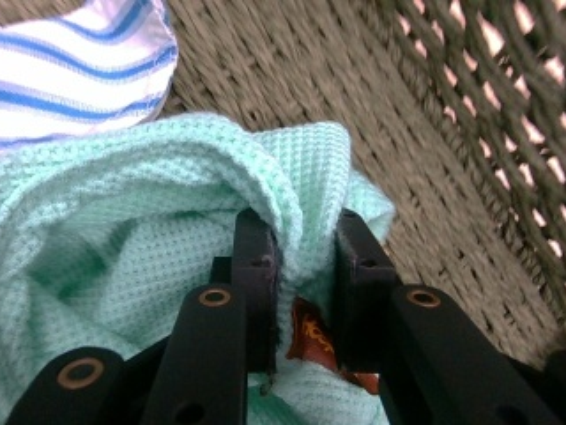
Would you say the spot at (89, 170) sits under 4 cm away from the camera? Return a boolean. False
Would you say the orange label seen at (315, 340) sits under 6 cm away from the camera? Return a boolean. False
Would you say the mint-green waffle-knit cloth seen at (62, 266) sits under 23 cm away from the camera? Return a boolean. True
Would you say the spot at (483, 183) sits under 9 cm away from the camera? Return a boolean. False
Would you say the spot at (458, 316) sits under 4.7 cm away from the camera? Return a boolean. False
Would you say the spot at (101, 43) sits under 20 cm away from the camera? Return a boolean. True
